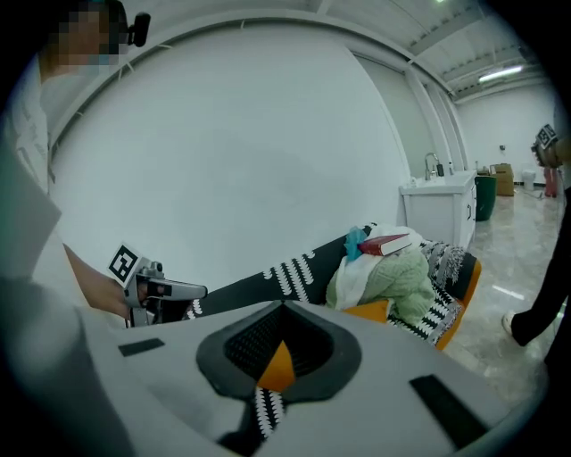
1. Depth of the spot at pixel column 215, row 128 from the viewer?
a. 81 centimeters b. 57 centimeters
b
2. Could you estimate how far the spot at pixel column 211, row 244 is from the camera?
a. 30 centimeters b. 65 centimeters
b
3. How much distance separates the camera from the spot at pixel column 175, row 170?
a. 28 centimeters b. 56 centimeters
b
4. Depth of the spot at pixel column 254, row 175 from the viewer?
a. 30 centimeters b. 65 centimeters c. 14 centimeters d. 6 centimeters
b
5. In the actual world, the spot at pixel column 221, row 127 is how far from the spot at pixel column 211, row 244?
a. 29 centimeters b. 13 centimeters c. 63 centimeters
c
